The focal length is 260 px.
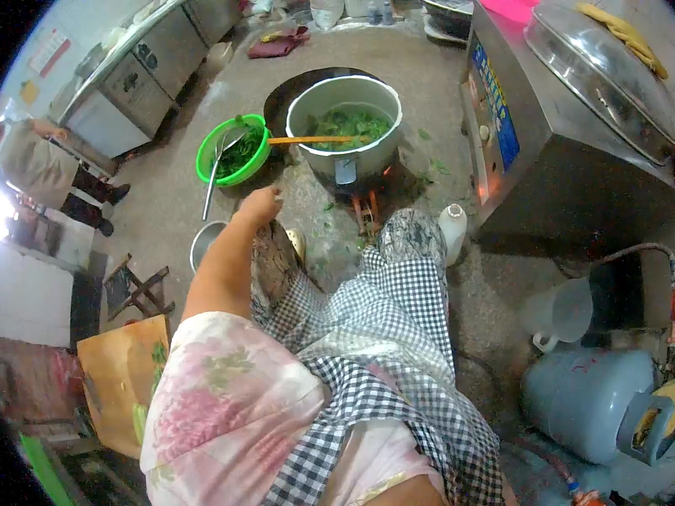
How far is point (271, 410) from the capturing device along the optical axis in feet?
0.51

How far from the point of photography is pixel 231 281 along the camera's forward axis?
318 millimetres

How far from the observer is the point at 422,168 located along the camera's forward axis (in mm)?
999

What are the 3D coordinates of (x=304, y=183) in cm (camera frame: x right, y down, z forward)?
(-14.6, -30.2, 110.6)

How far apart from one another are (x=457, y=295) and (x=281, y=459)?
35.53 inches

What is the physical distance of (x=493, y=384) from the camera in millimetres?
709

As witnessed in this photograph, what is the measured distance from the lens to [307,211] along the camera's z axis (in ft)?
3.61

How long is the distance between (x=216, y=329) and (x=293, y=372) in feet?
0.26

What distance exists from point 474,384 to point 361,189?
32.39 inches

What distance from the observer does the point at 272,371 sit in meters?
0.20

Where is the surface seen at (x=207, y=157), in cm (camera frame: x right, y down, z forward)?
(-59.5, -42.7, 101.1)

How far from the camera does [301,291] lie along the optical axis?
521 mm

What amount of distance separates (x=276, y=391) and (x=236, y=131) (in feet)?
3.72

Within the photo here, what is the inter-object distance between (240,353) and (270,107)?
106.1 centimetres

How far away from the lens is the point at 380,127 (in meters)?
0.82

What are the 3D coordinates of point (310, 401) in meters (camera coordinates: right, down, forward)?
(-0.024, 0.119, 0.182)

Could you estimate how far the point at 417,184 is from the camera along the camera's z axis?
3.141 feet
